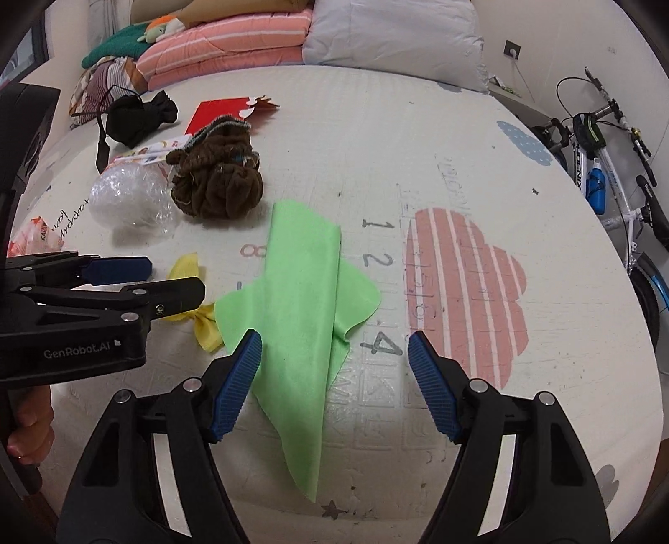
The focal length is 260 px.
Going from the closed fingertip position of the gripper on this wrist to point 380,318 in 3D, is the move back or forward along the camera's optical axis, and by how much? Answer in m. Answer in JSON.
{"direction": "forward", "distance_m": 0.023}

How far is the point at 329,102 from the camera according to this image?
34.4 cm

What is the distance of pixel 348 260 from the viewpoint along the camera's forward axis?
17.6 centimetres

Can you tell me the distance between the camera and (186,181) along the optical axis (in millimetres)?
165

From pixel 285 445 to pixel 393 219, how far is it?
174 millimetres

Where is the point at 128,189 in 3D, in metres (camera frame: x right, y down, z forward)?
(-0.165, -0.064, 0.151)

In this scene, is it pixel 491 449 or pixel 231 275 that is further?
pixel 231 275

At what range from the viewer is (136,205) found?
158 millimetres

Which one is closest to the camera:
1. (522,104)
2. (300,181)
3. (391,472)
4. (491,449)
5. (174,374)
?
(491,449)

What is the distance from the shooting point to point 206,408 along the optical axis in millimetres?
66

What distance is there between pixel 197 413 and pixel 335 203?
0.181 metres

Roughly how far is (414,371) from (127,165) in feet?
0.858

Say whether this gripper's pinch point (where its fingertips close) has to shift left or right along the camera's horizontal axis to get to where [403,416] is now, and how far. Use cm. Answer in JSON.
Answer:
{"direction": "right", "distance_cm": 3.6}

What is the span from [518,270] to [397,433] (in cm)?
15.8

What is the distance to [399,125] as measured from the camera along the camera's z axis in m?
0.302

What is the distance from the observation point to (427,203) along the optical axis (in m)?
0.213

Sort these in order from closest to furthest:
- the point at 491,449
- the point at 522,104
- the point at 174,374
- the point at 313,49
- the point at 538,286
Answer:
1. the point at 491,449
2. the point at 174,374
3. the point at 538,286
4. the point at 313,49
5. the point at 522,104

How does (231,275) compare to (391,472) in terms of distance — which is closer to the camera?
(391,472)

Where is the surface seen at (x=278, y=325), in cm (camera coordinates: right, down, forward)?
(-3.1, 3.1, 13.8)

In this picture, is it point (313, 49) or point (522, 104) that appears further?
point (522, 104)

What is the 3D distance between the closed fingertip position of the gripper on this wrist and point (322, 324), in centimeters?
1.2

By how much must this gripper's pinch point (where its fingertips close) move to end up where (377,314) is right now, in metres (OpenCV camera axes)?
(0.025, -0.009, 0.024)

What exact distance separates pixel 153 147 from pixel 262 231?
0.593ft

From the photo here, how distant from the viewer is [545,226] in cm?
20.5

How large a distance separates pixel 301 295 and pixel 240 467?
0.347ft

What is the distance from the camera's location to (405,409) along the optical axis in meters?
0.120

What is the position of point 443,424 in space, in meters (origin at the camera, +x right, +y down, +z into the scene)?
(0.037, 0.052, 0.070)
